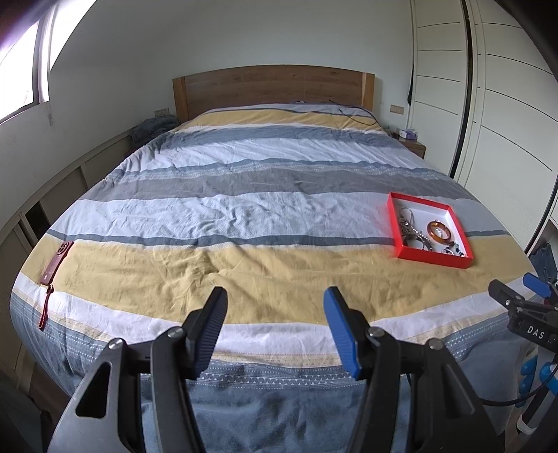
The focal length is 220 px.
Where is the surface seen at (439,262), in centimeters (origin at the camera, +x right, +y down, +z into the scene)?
(35.1, 6.0, 36.0)

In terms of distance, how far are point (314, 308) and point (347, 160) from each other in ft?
2.20

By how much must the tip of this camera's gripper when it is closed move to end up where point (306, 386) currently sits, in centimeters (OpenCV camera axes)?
(3.7, 14.8, 7.9)

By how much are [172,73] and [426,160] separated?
2.54 meters

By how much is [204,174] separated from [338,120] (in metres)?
1.18

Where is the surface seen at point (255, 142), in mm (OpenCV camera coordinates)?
(-103, -448, 974)

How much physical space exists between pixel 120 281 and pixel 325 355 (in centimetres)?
38.6

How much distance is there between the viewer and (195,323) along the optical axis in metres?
0.08

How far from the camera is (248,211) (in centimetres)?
50.5

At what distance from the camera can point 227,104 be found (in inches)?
64.39

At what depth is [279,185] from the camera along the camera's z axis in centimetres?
59.9

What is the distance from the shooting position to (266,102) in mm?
1640

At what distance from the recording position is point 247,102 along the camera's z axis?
163.4cm

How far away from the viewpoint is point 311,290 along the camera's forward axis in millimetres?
328

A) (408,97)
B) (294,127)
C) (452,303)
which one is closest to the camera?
(452,303)

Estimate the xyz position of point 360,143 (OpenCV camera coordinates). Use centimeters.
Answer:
(45.8, -49.9, 103.3)

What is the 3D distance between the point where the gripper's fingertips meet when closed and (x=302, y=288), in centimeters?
21.2

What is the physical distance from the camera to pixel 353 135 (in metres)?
1.18

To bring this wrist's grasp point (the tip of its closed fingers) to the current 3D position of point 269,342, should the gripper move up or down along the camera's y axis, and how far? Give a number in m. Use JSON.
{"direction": "down", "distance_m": 0.110}

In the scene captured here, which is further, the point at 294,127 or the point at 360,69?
the point at 360,69

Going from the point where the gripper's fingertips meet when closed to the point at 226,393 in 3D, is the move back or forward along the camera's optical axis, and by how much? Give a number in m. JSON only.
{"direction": "forward", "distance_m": 0.063}

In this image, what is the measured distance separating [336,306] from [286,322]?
0.694 ft

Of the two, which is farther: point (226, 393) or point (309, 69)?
point (309, 69)

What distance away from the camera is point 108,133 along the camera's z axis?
1.23 metres

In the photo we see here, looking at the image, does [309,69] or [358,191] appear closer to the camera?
[358,191]

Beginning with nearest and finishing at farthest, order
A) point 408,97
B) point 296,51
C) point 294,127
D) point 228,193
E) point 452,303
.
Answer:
point 452,303
point 228,193
point 294,127
point 296,51
point 408,97

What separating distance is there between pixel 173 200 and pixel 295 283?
43.3 cm
